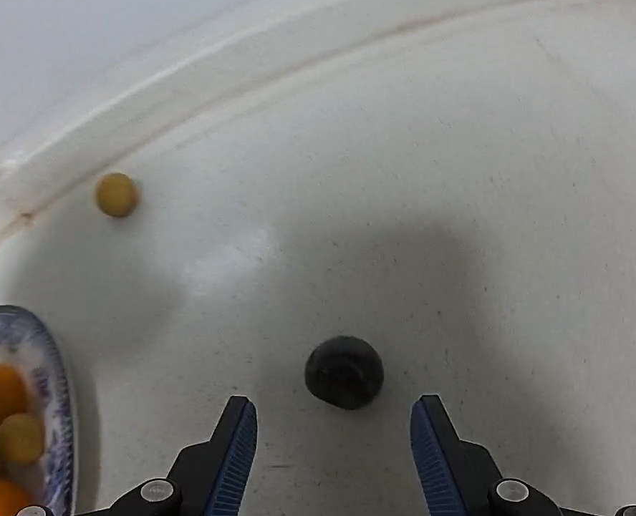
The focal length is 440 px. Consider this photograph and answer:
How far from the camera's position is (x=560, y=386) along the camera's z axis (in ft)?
0.47

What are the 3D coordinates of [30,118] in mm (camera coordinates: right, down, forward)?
(-213, -107, 266)

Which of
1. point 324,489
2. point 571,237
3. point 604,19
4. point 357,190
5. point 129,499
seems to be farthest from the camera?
point 604,19

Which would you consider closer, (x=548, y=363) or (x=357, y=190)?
(x=548, y=363)

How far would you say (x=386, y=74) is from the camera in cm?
28.0

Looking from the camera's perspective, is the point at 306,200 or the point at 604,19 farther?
the point at 604,19

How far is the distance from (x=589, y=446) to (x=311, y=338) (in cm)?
12.1

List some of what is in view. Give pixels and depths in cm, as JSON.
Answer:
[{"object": "small dark fruit", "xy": [345, 373], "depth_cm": 14.9}]

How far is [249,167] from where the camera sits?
0.841ft

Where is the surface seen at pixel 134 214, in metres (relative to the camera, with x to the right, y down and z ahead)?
(-0.116, -0.029, 0.262)

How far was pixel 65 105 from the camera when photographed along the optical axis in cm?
27.3

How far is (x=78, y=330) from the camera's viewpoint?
0.22m

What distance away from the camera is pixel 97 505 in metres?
0.16

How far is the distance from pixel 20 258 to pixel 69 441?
0.585 feet

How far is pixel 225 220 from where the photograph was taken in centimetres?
23.6

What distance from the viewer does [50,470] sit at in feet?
0.54

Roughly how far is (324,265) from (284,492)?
101mm

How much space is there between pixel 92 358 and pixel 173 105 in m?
0.19
